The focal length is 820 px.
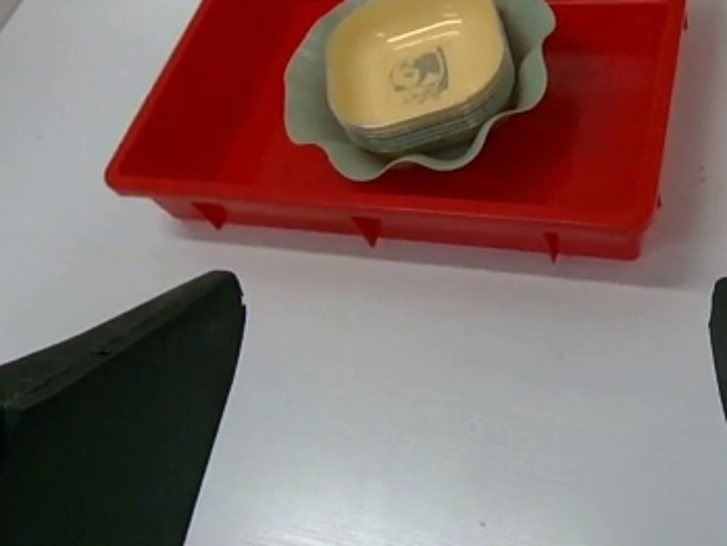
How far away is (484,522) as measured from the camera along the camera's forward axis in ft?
1.70

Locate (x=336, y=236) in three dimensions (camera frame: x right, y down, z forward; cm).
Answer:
(-2.0, -3.0, 66.7)

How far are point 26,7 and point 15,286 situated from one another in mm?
408

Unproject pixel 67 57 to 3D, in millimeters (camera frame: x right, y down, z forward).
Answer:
(-316, -235, 925)

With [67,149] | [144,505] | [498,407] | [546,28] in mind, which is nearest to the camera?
[144,505]

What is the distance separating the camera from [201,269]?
0.70 metres

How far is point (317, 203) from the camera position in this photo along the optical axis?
594 mm

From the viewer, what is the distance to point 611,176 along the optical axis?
59.1 cm

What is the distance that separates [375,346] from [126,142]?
27.2 centimetres

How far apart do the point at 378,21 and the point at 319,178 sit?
0.14 metres

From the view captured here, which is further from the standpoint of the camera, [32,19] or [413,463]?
[32,19]

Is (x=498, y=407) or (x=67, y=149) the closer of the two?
(x=498, y=407)

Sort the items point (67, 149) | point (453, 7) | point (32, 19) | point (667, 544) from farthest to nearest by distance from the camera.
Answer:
point (32, 19) > point (67, 149) > point (453, 7) > point (667, 544)

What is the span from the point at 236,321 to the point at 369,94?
0.54 meters

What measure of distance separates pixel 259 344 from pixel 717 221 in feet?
1.15

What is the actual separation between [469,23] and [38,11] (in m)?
0.58

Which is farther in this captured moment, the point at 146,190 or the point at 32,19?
the point at 32,19

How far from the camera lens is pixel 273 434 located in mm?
603

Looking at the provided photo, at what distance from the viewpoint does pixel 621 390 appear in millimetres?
519

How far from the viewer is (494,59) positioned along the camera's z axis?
0.60m

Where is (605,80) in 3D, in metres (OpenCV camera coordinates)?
(0.196, -0.157, 0.638)

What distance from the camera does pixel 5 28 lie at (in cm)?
99.9

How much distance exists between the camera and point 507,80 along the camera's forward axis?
0.60 meters
